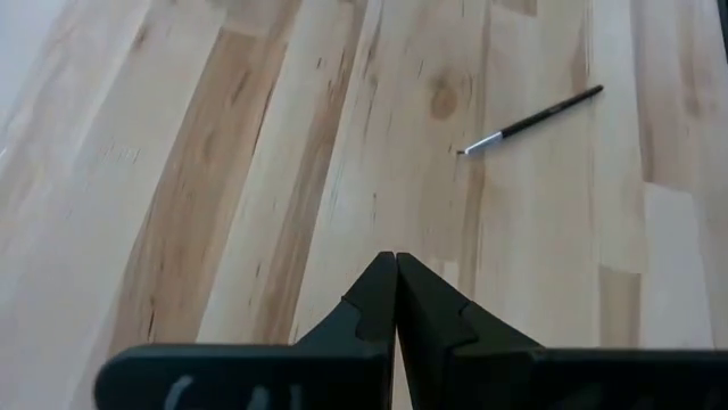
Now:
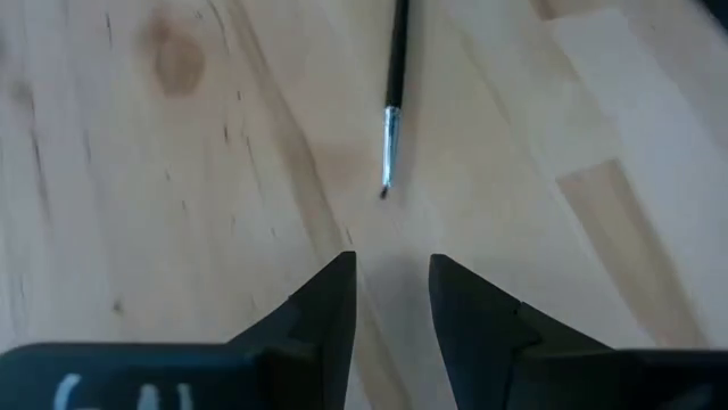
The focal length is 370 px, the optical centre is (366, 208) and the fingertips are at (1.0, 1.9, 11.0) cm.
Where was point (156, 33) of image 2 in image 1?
[438, 82]
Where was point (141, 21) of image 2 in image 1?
[434, 74]
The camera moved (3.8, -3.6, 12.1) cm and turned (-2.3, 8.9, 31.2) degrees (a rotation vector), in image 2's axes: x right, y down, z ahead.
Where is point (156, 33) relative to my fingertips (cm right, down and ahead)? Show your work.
Match in image 1: (438, 82)
Lens distortion: small
Without the rotation = (438, 82) rotated by (2.3, -8.9, -31.2) degrees = (303, 62)
Parallax in x = 303 - 156 = 147 px
Pixels from centre = 303 - 366 = -63 px
Depth = (focal length * move right - pixels from centre * move ahead) / parallax = (370 * 3.8 - (-63) * 12.1) / 147 = (1406 - (-762.3)) / 147 = 2168.3 / 147 = 14.8 cm
Right of the camera = (x - centre x) * depth / focal length = (156 - 366) * 14.8 / 370 = -8.4 cm
Down from the camera = (y - centre y) * depth / focal length = (33 - 208) * 14.8 / 370 = -7.0 cm
Offset = (right, down, depth) - fingertips = (-8.4, -7.0, 14.8) - (1.0, 1.9, 11.0) = (-9.4, -8.9, 3.8) cm
Would the fingertips close on that exact spot? no
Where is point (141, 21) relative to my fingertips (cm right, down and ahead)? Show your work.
Match in image 1: (434, 74)
Lens distortion: small
Without the rotation = (434, 74) rotated by (2.3, -8.9, -31.2) degrees = (295, 57)
Parallax in x = 295 - 141 = 154 px
Pixels from centre = 295 - 366 = -71 px
Depth = (focal length * move right - pixels from centre * move ahead) / parallax = (370 * 3.8 - (-71) * 12.1) / 154 = (1406 - (-859.1)) / 154 = 2265.1 / 154 = 14.7 cm
Right of the camera: about -9.1 cm
Down from the camera: about -7.6 cm
Offset = (right, down, depth) - fingertips = (-9.1, -7.6, 14.7) - (1.0, 1.9, 11.0) = (-10.1, -9.5, 3.7) cm
Would the fingertips close on that exact spot? no
